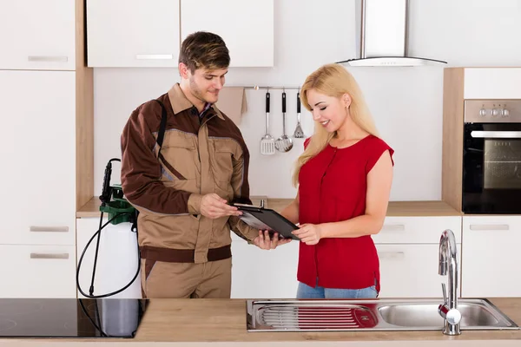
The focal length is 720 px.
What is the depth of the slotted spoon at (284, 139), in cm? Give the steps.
Opposite edges: (283, 91), (283, 152)
Actual size across the view ≈ 35.5 cm
Size in the image = 152 − 91 = 61 px
Distance from the camera = focal length × actual size / size in the image = 720 × 35.5 / 61 = 419.0 cm
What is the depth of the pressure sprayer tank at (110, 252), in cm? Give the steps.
Opposite edges: (104, 216), (104, 298)
Actual size across the view ≈ 34.8 cm
Size in the image = 298 − 216 = 82 px
Distance from the camera = focal length × actual size / size in the image = 720 × 34.8 / 82 = 305.6 cm
